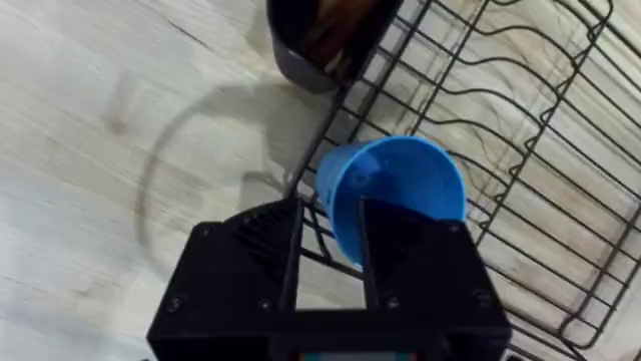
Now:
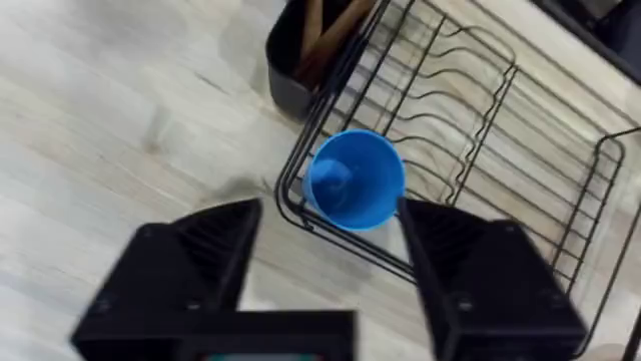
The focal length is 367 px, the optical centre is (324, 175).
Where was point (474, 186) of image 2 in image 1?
[529, 177]
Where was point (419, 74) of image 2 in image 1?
[475, 30]
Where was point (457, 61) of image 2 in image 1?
[530, 12]
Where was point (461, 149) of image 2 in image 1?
[517, 129]
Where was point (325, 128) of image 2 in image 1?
[345, 103]
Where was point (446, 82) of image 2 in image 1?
[510, 41]
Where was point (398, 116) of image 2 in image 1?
[443, 88]
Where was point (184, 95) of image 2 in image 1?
[157, 55]
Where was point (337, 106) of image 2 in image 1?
[364, 75]
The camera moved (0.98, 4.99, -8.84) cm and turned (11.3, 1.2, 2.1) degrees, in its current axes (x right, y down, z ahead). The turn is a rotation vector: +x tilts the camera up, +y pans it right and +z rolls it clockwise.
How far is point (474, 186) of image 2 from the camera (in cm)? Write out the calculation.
Match in image 1: (529, 177)
Lens distortion: small
Without the rotation = (529, 177) rotated by (-11.3, -1.2, -2.1) degrees = (524, 242)
Shift in y = 242 − 186 = 56 px
Pixels from centre = 242 − 175 = 67 px
Depth = (focal length × move down − pixels from centre × move ahead) / shift = (367 × 4.99 − 67 × (-8.84)) / 56 = (1831.33 − (-592.28)) / 56 = 2423.61 / 56 = 43.3 cm
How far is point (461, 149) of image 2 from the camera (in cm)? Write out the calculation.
Match in image 1: (517, 129)
Lens distortion: small
Without the rotation = (517, 129) rotated by (-11.3, -1.2, -2.1) degrees = (506, 195)
Shift in y = 195 − 149 = 46 px
Pixels from centre = 195 − 175 = 20 px
Depth = (focal length × move down − pixels from centre × move ahead) / shift = (367 × 4.99 − 20 × (-8.84)) / 46 = (1831.33 − (-176.8)) / 46 = 2008.13 / 46 = 43.7 cm
